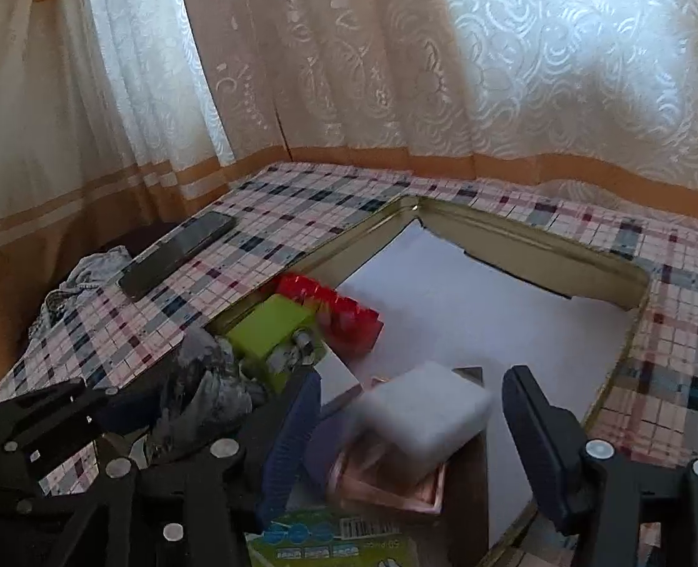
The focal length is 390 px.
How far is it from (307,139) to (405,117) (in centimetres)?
18.1

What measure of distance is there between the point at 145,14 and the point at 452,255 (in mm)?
702

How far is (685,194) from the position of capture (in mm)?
239

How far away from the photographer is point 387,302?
0.264 m

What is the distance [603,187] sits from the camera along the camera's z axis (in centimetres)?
30.7

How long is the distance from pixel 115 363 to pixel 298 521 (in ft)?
0.845

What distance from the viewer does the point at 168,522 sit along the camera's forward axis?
70 mm

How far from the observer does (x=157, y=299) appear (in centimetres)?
36.7

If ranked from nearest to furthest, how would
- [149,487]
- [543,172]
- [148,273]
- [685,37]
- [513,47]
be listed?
[149,487], [685,37], [513,47], [543,172], [148,273]

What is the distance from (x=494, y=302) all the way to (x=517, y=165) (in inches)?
7.39

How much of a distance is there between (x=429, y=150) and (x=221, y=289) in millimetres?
268

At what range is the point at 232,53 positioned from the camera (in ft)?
1.574

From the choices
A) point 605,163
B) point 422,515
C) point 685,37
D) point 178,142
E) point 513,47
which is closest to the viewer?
point 422,515

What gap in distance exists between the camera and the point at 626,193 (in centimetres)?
28.9

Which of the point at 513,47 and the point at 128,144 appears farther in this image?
the point at 128,144

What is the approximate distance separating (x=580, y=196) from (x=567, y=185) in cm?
1.8

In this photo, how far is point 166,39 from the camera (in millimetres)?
544

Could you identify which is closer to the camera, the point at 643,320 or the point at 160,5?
the point at 643,320

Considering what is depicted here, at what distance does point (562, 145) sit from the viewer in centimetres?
32.2

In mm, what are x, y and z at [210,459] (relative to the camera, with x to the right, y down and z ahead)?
(-33, 40, 77)

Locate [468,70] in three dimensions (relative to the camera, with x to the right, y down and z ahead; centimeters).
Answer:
(10.6, -20.1, 30.9)

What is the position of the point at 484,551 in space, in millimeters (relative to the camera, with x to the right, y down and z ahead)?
(46, 102, 113)

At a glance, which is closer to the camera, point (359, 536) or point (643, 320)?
point (359, 536)
